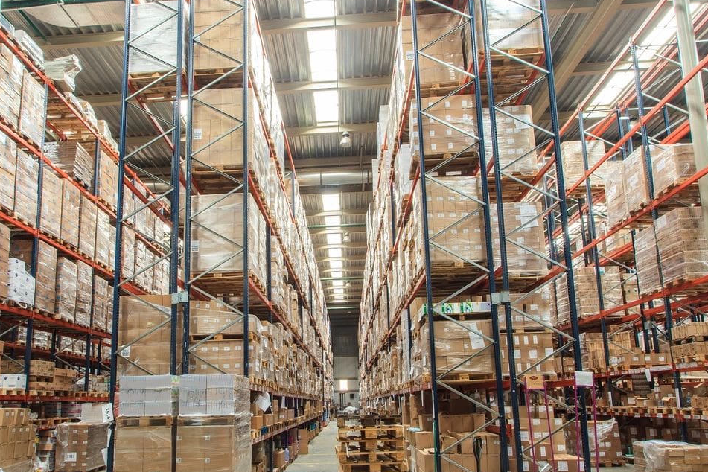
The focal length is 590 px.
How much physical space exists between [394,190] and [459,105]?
148 inches

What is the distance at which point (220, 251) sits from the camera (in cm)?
831

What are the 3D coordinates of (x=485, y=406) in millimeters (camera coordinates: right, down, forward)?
(1552, 2032, 6940)

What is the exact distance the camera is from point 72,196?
11.6 metres

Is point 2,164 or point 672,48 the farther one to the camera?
point 672,48

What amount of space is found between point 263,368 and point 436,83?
5.11 meters

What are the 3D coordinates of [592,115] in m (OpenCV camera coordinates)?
(7.29, -3.69, 18.50)

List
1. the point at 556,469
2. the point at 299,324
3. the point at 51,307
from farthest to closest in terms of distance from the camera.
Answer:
the point at 299,324 > the point at 51,307 > the point at 556,469

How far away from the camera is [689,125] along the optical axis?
34.0ft

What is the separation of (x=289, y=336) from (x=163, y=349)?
5724mm

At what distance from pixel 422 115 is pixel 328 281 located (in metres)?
30.9

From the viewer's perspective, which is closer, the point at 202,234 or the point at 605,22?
the point at 202,234

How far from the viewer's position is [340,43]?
14475 millimetres

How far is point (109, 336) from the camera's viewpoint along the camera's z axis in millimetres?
13519

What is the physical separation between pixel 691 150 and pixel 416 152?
4.94m

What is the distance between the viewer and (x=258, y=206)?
32.6 feet

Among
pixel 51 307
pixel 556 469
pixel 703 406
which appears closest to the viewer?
pixel 556 469

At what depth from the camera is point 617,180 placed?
12.6 meters

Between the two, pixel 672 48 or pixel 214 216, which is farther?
pixel 672 48

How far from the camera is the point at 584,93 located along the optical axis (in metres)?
17.3

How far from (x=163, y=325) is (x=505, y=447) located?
15.0 ft

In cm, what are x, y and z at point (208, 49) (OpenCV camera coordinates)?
(-222, -284, 903)

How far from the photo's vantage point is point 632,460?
11491 mm
